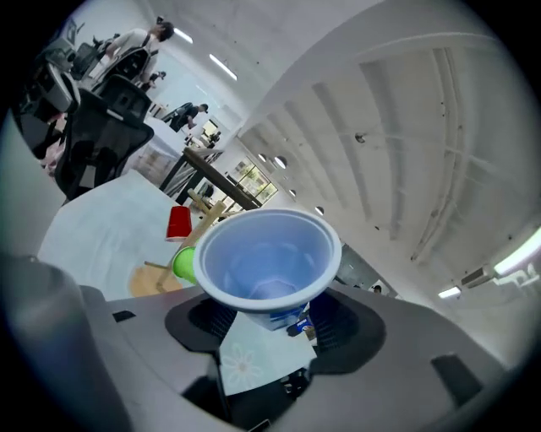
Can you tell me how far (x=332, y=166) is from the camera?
4593 millimetres

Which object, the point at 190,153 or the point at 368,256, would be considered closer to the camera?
the point at 190,153

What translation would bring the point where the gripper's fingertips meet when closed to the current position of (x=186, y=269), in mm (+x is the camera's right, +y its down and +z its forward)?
(-157, 44, 94)

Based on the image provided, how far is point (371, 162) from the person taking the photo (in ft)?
9.591

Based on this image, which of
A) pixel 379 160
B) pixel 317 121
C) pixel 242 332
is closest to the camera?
pixel 242 332

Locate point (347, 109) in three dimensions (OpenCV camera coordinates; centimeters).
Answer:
(170.1, -253.2, 220.0)

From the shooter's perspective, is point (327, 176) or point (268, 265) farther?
point (327, 176)

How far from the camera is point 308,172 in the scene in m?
6.494

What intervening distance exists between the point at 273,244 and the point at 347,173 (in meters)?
5.137

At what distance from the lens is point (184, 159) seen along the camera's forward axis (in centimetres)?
67.4

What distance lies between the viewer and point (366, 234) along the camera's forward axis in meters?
5.121

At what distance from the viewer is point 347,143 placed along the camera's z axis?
3123 millimetres

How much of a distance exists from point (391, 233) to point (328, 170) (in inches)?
149.31

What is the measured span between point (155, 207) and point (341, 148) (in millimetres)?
4514

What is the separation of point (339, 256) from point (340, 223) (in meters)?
7.066

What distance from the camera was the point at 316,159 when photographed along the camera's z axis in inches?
198.66

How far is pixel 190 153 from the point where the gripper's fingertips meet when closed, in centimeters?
88.6

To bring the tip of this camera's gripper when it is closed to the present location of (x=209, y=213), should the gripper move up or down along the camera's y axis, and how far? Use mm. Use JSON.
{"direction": "up", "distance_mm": 60}

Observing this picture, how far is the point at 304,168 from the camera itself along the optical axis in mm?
6426

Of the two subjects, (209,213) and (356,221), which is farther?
(356,221)

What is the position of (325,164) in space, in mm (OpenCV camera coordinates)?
(2056, -2195, 4819)

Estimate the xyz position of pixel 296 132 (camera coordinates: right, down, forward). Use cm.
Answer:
(83.5, -330.3, 440.9)

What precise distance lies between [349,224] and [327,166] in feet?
10.201

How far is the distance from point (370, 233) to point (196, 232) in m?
6.606

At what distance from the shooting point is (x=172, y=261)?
0.246 m

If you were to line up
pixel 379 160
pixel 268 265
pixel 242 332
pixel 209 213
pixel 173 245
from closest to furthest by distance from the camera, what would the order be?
pixel 268 265, pixel 209 213, pixel 242 332, pixel 173 245, pixel 379 160

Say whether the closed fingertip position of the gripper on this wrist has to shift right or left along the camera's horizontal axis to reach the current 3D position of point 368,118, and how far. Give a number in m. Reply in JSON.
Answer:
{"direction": "right", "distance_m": 2.040}
